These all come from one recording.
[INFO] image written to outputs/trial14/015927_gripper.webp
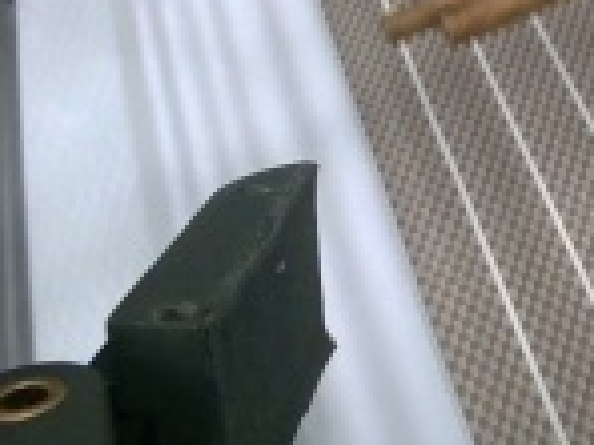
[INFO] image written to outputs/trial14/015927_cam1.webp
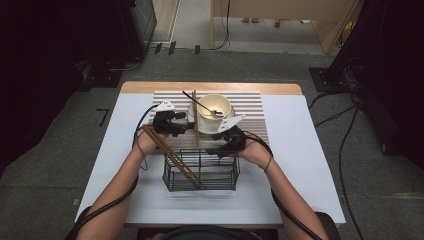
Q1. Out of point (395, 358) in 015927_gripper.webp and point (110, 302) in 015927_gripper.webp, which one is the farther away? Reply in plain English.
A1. I think point (110, 302) in 015927_gripper.webp.

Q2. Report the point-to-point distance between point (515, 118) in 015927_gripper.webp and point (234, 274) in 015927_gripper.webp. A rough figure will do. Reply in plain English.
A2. Close to 3 inches.

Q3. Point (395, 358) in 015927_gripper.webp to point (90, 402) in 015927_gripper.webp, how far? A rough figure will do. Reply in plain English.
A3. ~3 inches

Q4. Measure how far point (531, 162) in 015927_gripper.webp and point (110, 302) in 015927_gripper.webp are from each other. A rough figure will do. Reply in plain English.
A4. My estimate is 3 inches.

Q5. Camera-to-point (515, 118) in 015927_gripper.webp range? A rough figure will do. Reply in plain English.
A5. 6 inches, roughly.

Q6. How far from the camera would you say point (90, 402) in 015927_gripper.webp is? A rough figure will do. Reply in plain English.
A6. 3 inches.

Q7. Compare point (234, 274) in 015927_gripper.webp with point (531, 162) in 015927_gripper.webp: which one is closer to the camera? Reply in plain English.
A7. That's point (234, 274) in 015927_gripper.webp.

